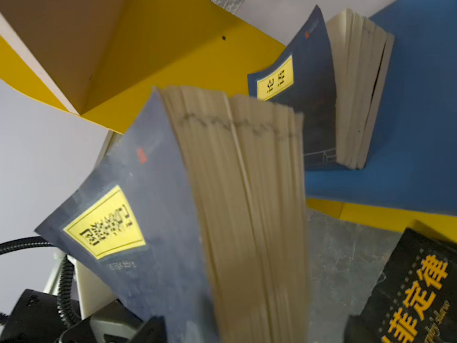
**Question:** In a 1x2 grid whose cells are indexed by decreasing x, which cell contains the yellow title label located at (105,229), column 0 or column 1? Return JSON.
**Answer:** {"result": "column 1"}

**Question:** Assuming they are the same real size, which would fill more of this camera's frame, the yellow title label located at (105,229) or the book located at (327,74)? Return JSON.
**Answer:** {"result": "the yellow title label"}

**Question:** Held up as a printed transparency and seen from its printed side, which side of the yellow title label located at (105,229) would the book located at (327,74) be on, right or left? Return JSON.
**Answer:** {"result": "right"}

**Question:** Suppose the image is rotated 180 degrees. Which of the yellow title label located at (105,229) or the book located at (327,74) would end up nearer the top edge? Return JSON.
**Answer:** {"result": "the yellow title label"}

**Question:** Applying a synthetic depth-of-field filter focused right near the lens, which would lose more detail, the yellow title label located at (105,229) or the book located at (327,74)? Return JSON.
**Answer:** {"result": "the book"}

